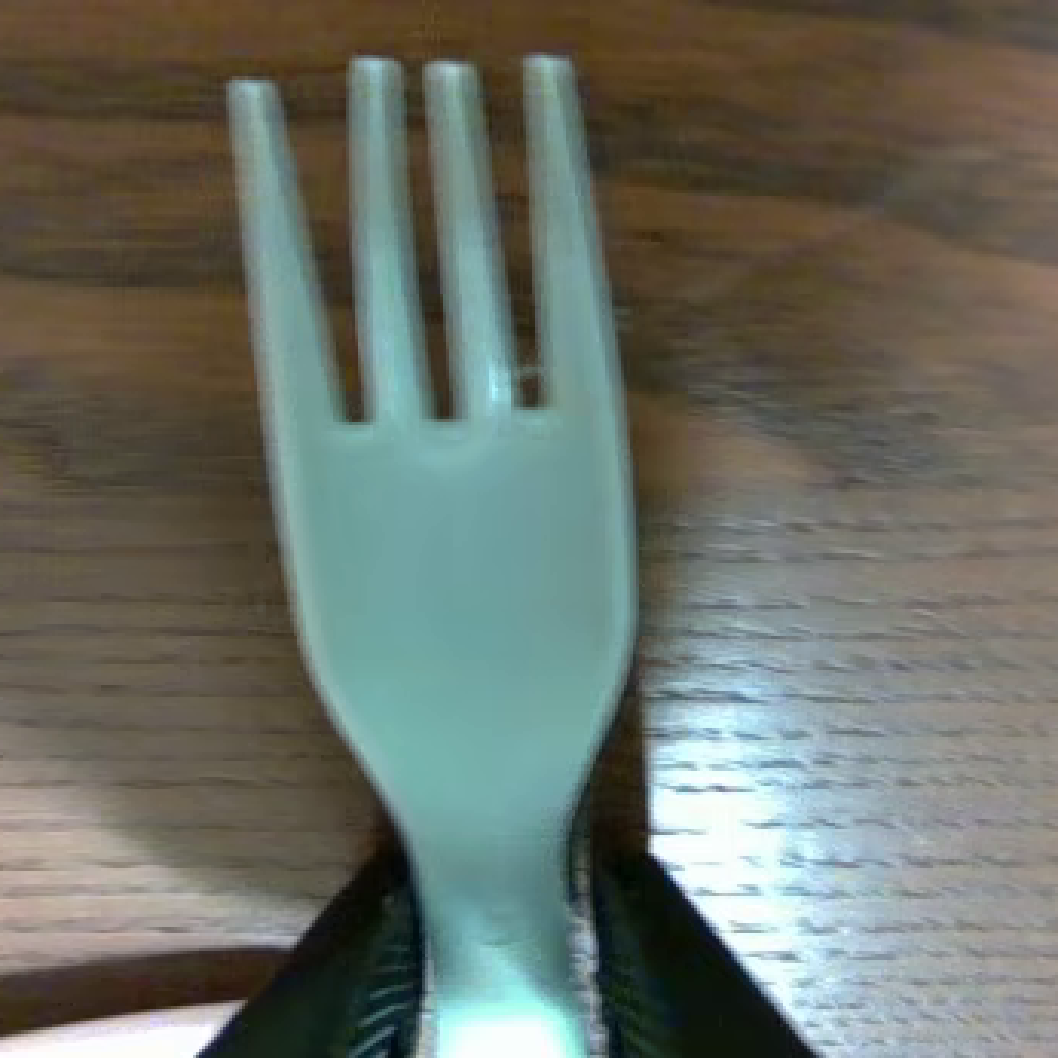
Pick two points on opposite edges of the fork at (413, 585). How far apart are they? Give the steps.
True size ≈ 2.6 cm
Edges: (292, 600), (635, 560)
Size in the image = √((635 - 292)² + (600 - 560)²) = 345 px
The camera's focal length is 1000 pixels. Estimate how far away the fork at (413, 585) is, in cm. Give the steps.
Depth = focal length × true size / size in the image = 1000 × 2.6 / 345 = 7.5 cm
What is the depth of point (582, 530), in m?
0.07
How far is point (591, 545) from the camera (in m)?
0.07
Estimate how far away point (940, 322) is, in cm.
7.3
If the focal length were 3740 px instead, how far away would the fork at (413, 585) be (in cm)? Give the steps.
Depth = focal length × true size / size in the image = 3740 × 2.6 / 345 = 28.2 cm
